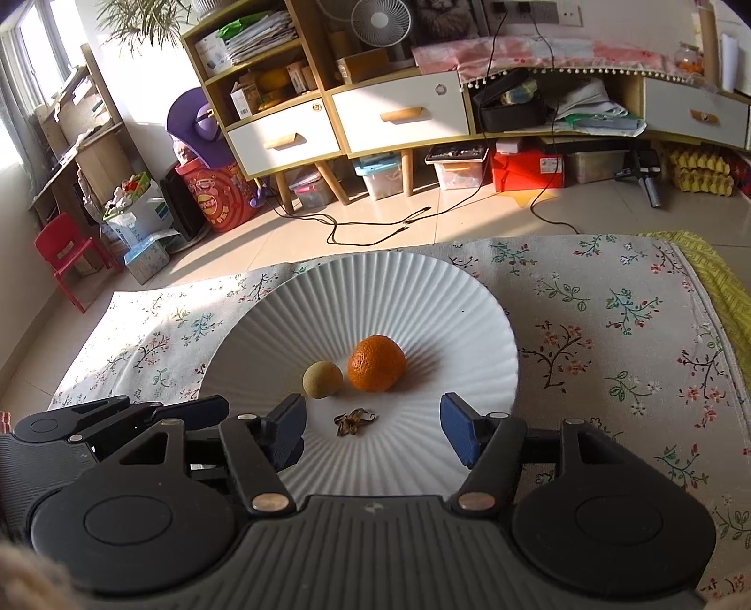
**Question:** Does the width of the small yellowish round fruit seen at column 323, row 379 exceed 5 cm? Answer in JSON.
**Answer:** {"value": false}

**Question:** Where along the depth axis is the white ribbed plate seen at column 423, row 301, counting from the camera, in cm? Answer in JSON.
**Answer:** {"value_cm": 24.2}

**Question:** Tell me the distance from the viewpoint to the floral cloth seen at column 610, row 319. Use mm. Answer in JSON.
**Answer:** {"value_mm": 209}

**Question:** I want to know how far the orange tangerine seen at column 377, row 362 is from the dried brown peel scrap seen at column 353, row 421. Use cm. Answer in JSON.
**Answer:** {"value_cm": 4.1}

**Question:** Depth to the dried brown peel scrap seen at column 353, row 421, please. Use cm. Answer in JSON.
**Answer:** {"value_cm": 21.6}

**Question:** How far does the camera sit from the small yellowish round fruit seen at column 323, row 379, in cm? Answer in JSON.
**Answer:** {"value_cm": 22.3}

